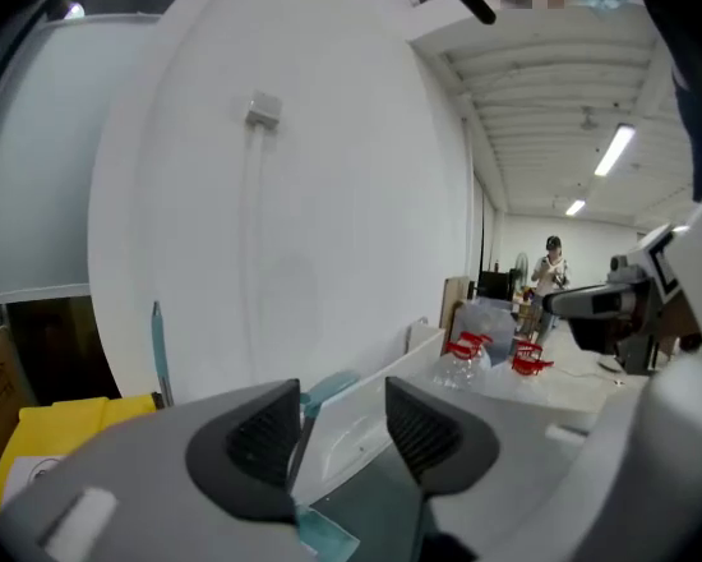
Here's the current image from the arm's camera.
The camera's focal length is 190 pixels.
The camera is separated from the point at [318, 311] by 610 millimetres.
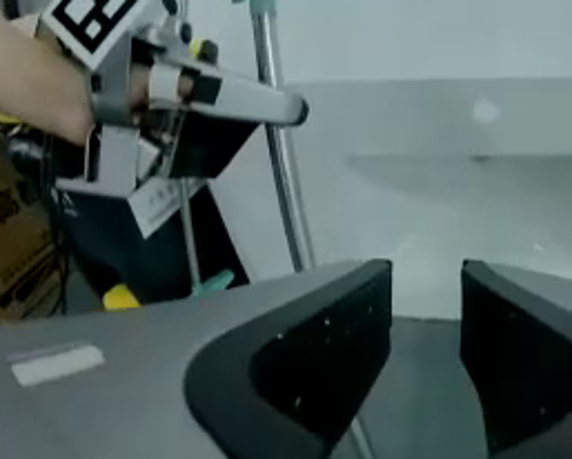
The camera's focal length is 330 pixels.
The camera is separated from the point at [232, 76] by 221 millimetres.
